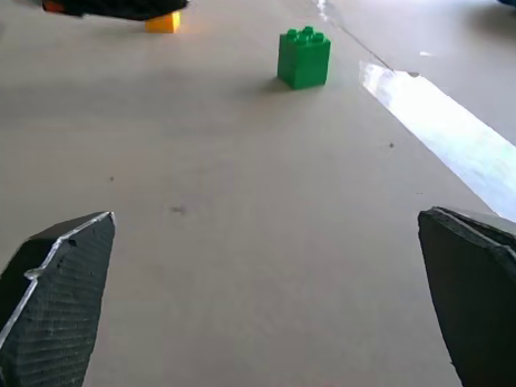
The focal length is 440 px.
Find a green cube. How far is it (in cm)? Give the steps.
Pixel: (304, 50)
Opposite edges: (302, 88), (305, 26)
Apparent size = sqrt((305 - 302)^2 + (88 - 26)^2) = 62 px
Real size: about 4.7 cm
Distance = focal length * real size / apparent size = 440 * 4.7 / 62 = 33.4 cm
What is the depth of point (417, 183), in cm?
26.0
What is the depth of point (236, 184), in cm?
26.5
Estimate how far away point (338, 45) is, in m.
0.42
